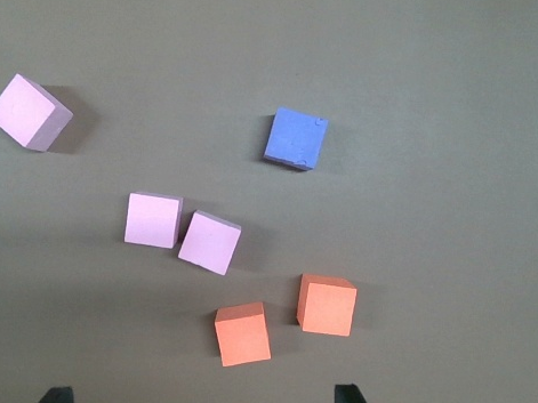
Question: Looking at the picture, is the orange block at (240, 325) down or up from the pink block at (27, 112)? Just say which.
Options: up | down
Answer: down

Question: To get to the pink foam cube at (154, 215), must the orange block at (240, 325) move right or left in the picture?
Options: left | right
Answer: left

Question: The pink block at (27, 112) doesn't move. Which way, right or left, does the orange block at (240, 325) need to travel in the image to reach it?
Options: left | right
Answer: left

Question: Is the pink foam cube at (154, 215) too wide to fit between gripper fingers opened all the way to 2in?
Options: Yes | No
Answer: Yes

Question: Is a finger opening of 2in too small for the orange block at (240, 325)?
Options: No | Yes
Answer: Yes

